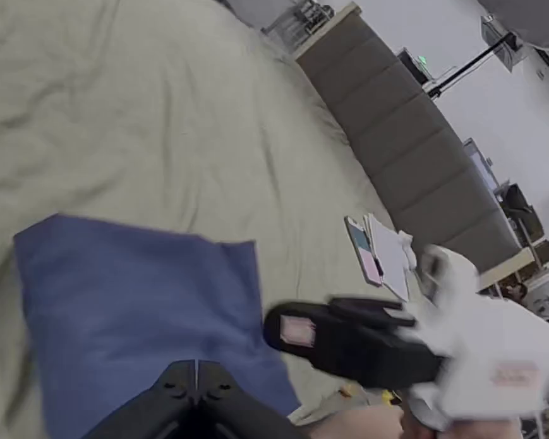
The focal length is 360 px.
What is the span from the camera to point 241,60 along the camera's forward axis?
0.866m

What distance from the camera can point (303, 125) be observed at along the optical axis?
96.5 cm

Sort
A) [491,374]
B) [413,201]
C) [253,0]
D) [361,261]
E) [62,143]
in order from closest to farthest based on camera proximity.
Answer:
1. [491,374]
2. [62,143]
3. [361,261]
4. [413,201]
5. [253,0]

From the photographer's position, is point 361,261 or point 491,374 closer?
point 491,374

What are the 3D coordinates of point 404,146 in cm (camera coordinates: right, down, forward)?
(46.8, -25.1, 122.9)

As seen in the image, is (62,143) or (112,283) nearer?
(112,283)

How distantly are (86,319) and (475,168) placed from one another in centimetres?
120.9

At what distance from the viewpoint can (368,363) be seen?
0.213 metres

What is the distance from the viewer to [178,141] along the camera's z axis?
1.429 feet

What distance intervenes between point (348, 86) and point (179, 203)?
1.180 m

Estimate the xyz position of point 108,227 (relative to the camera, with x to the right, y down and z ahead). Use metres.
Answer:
(-0.126, 0.007, 0.255)

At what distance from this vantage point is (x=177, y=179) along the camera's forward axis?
39.2cm

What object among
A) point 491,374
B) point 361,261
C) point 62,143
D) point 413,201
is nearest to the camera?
point 491,374

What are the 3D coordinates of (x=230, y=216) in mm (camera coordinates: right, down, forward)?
(-54, -4, 445)

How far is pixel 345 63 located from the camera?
1370 mm

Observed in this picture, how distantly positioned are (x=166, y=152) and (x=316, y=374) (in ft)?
1.069

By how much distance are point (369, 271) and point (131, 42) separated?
64.6cm

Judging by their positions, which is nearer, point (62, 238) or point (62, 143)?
point (62, 238)

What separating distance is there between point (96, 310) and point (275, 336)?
128 millimetres

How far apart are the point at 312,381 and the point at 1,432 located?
341mm

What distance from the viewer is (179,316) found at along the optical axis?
10.27 inches

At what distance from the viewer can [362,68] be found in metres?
1.327

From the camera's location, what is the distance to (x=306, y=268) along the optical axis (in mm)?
544
